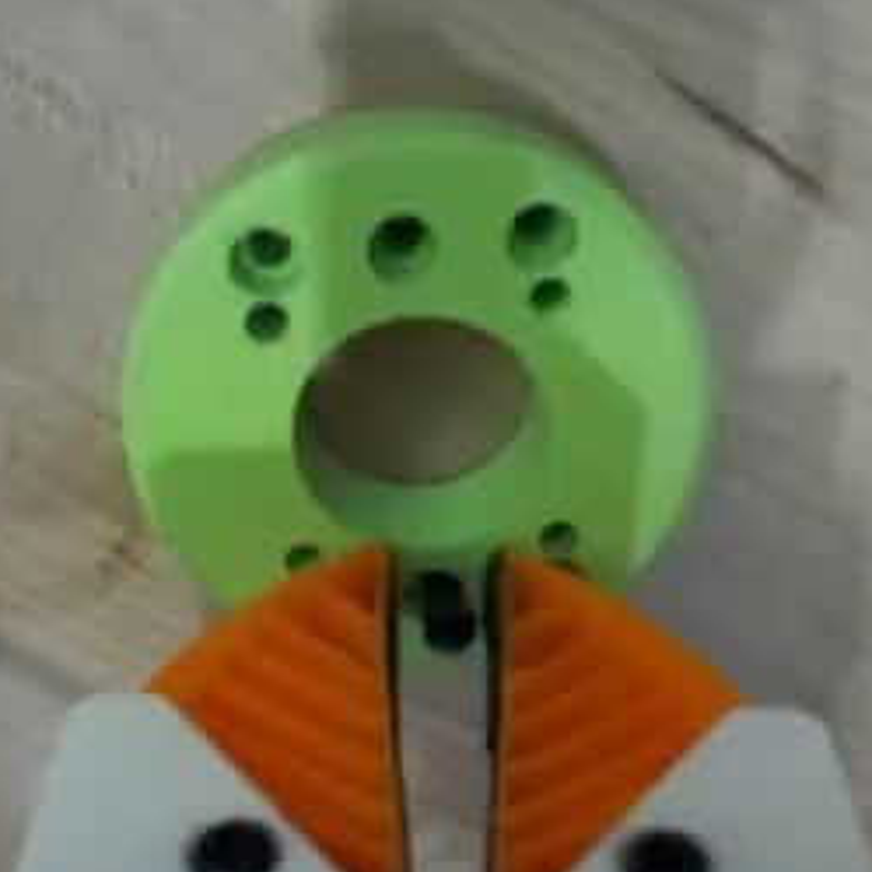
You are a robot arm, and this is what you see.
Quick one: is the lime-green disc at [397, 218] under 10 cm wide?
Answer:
yep
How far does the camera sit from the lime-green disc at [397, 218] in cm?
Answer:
About 17.9 cm from the camera.
